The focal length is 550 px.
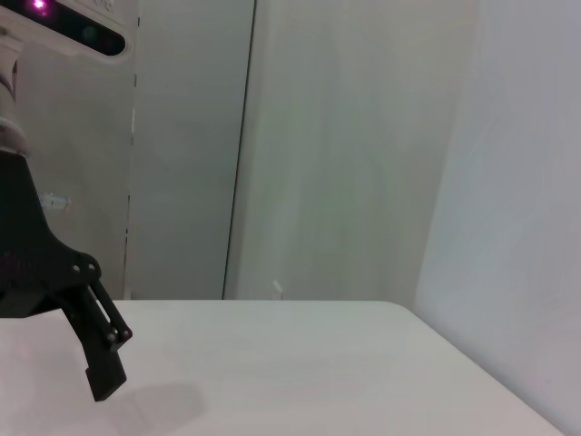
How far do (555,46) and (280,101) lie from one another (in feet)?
2.55

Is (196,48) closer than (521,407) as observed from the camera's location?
No

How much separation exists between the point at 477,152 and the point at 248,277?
2.923ft

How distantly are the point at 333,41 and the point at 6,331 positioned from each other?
75.4cm

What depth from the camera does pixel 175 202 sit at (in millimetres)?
1404

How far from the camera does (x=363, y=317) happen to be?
68.2 cm

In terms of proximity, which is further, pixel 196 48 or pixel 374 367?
pixel 196 48

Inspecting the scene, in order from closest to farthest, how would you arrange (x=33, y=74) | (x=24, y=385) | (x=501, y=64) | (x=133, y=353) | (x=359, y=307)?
1. (x=24, y=385)
2. (x=133, y=353)
3. (x=501, y=64)
4. (x=359, y=307)
5. (x=33, y=74)

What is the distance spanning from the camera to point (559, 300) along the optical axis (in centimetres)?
51.6

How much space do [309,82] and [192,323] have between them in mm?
671

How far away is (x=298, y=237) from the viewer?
1155 mm

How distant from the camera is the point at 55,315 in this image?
0.55 metres

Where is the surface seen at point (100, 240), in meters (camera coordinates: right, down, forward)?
(-0.488, 0.052, 1.370)

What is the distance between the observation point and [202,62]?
1.33m

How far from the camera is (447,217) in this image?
0.67 m

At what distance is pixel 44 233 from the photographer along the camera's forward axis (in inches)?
12.01

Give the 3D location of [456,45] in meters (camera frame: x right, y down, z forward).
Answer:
(0.201, -0.219, 0.700)

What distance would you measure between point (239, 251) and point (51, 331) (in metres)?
0.97

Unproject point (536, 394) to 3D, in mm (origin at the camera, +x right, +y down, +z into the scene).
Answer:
(232, 170, 537)

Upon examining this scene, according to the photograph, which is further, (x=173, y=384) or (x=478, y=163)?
(x=478, y=163)

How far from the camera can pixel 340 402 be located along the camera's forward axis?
490 millimetres

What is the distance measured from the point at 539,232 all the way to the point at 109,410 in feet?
1.38

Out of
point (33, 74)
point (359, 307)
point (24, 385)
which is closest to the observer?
point (24, 385)
